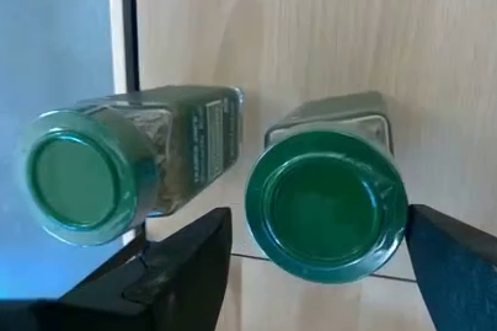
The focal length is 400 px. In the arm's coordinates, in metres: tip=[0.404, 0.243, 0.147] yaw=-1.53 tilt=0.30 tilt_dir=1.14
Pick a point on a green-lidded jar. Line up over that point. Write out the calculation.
Green-lidded jar: at (325, 206)
Spot straight below the gripper: (322, 222)
Offset right in the image ≈ 0.002 m
Offset up in the image ≈ 0.006 m
Image right, in the arm's axes = (cos(yaw), sin(yaw)) = (cos(-1.53), sin(-1.53)) = (0.041, -0.999)
Image up, in the arm's axes = (-sin(yaw), cos(yaw)) = (0.999, 0.041)
Move = offset right * image right + offset up * image up = 0.002 * (0.041, -0.999) + 0.006 * (0.999, 0.041) = (0.006, -0.002) m
Goal = tip + move = (0.404, 0.243) + (0.006, -0.002) = (0.410, 0.241) m
Distance to move = sqrt(0.006^2 + (-0.002)^2) = 0.006 m
Lined up to begin with (within 0.02 m)? 0.006 < 0.02, so yes
